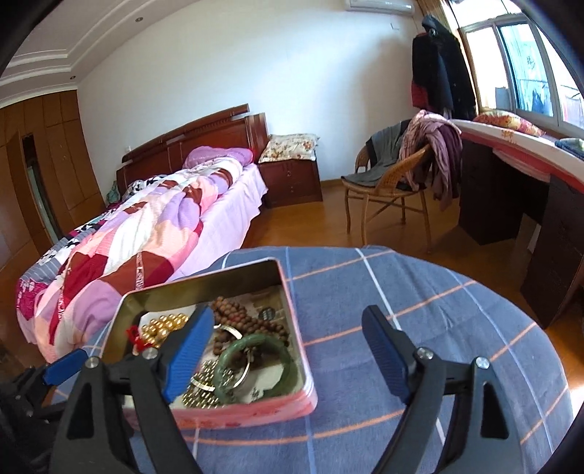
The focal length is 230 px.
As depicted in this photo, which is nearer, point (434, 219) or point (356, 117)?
point (434, 219)

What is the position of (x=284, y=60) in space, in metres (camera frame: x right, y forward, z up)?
(-0.004, 1.661, 1.899)

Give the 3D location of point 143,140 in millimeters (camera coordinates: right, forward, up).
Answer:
(-1769, 2139, 1359)

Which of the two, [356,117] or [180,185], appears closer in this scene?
[180,185]

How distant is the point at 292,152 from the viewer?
184.4 cm

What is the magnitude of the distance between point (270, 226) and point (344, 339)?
1.683 meters

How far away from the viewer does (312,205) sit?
2.029 m

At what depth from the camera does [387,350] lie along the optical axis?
77 mm

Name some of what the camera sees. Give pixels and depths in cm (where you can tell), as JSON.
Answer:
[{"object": "green jade bangle", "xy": [256, 361]}, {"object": "dark desk", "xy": [511, 204]}, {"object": "red cord", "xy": [142, 344]}, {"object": "round table", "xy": [438, 328], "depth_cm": 15.6}, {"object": "small gold bead chain", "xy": [201, 387]}, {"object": "pink metal tin", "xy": [305, 372], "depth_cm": 12.2}]

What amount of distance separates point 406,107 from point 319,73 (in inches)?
39.16

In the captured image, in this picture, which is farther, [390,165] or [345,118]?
[345,118]

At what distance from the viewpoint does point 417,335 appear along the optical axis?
16.1cm

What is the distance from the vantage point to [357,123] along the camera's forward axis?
196.5 centimetres

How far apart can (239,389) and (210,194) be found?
110.0 cm

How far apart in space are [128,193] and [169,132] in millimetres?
819

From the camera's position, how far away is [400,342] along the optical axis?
0.247 ft

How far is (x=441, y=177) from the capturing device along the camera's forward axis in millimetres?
747

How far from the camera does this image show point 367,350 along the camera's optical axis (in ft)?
0.548
